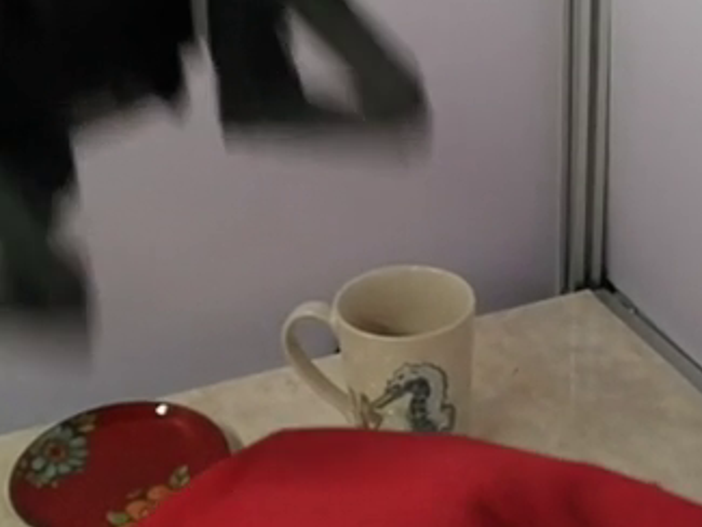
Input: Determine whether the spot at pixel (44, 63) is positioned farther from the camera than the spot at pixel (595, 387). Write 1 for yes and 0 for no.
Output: 0
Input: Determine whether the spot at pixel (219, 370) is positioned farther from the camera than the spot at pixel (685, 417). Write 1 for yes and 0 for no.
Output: 1
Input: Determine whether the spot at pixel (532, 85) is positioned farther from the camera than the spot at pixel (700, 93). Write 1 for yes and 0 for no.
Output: 1
